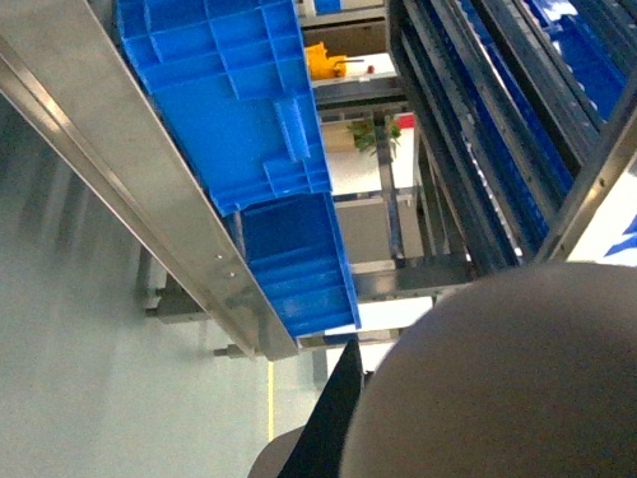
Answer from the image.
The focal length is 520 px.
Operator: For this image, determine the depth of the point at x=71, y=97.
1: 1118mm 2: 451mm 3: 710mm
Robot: 2: 451mm
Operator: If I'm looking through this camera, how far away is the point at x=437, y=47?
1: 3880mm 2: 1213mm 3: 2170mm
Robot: 2: 1213mm
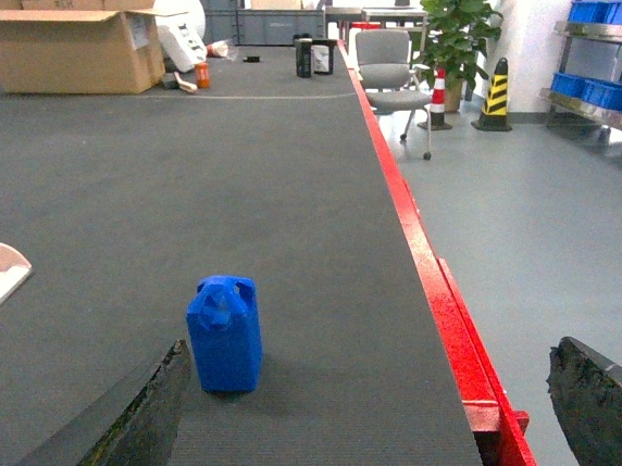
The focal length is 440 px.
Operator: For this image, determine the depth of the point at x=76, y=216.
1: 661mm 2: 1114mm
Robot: 1: 661mm
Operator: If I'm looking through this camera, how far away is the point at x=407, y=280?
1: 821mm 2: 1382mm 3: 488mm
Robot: 3: 488mm
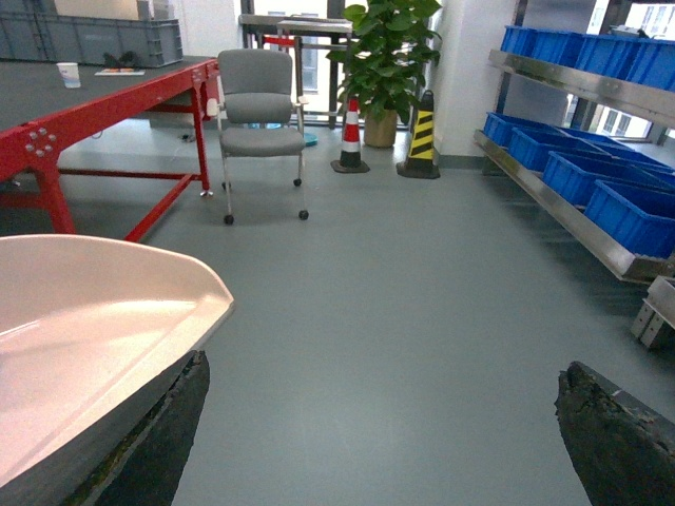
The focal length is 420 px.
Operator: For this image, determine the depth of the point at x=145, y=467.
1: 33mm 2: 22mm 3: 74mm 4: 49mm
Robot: 3: 74mm
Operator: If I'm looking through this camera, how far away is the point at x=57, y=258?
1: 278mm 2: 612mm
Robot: 1: 278mm
